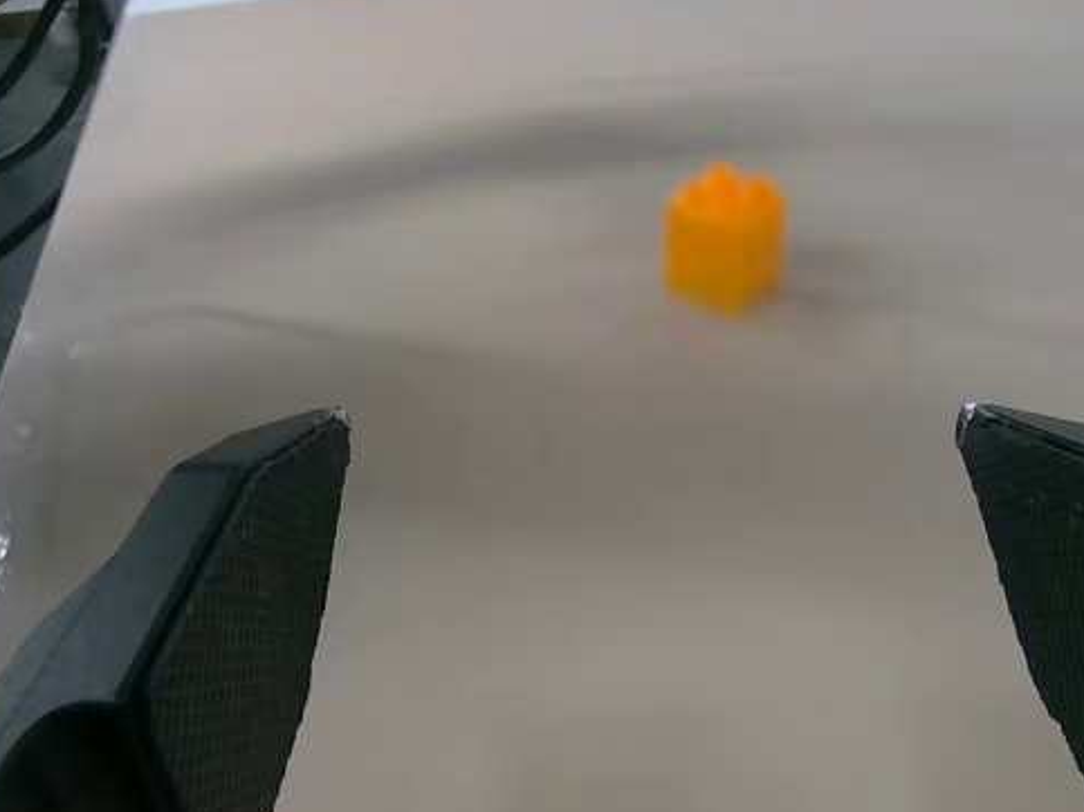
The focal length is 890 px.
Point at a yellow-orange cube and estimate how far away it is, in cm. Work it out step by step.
Pixel: (723, 216)
Edge pixels: (720, 310), (728, 164)
Size in pixels = sqrt((728 - 720)**2 + (310 - 164)**2) = 146 px
Real size ~ 5.1 cm
Distance from the camera = focal length * real size / size in pixels = 890 * 5.1 / 146 = 31.1 cm
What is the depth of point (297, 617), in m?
0.083
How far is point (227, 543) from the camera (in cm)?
6.8
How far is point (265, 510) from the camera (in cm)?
7.6
